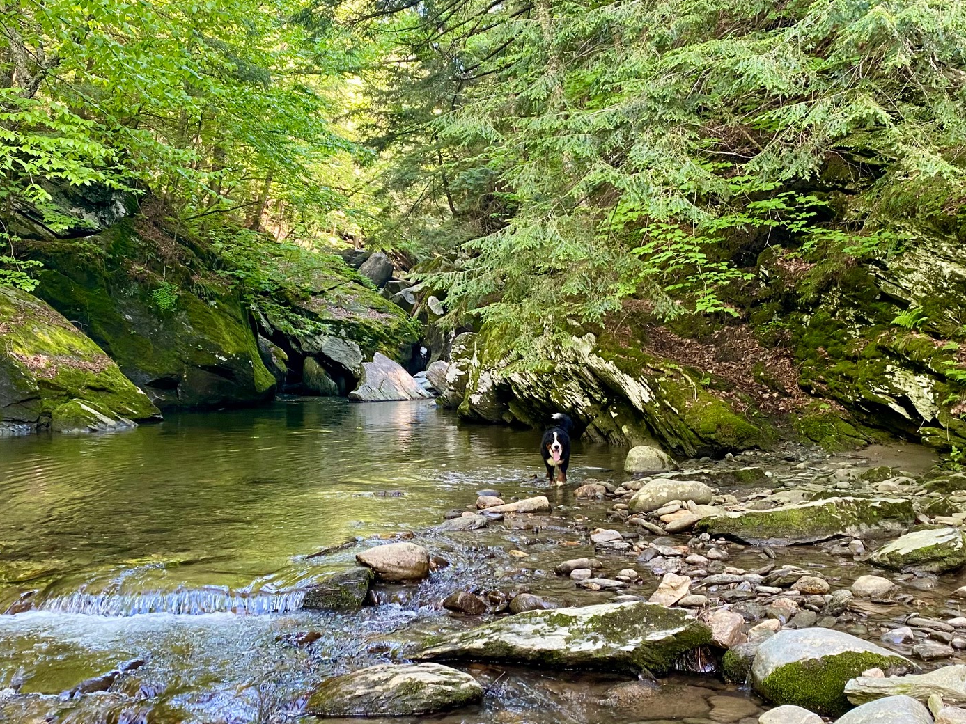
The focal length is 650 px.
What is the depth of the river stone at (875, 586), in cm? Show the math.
Opposite edges: (851, 584), (895, 590)
True size ≈ 31.7 cm
Size in the image = √((895 - 851)² + (590 - 584)²) = 44 px
Depth = focal length · true size / size in the image = 650 · 31.7 / 44 = 468.3 cm
